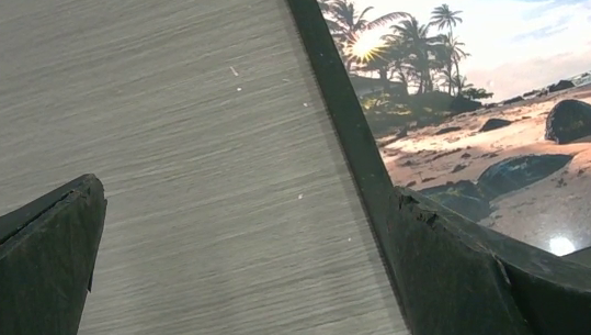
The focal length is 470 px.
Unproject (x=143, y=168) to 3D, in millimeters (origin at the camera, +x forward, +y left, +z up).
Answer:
(366, 121, -1)

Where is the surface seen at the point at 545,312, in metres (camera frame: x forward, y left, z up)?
(0.074, -0.037, -0.021)

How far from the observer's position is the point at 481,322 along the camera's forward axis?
0.093 metres

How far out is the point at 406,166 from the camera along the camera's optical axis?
1.103 ft

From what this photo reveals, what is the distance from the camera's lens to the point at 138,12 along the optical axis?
0.412 m

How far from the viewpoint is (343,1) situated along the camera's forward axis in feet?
1.252

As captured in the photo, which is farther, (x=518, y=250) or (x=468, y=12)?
(x=468, y=12)

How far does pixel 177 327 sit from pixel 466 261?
0.273 m

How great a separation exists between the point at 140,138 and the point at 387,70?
201 mm

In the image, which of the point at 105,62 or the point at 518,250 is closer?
the point at 518,250

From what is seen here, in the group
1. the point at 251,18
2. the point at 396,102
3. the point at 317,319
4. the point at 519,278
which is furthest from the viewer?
the point at 251,18

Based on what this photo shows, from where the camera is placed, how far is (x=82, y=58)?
1.324ft

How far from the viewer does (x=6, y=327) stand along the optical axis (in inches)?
3.38

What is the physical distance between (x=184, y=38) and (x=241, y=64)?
0.195 ft

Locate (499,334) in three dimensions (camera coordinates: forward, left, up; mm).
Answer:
(87, -35, -29)

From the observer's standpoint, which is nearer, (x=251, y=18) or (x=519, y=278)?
(x=519, y=278)

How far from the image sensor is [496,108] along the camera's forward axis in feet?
1.124

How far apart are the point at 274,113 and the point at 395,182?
0.345 feet

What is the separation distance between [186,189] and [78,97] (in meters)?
0.135

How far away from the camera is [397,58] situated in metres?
0.361

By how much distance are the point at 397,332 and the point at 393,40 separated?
20.9cm

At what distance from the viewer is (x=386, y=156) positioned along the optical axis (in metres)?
0.340

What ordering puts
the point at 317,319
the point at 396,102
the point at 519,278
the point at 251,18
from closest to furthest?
the point at 519,278 < the point at 317,319 < the point at 396,102 < the point at 251,18
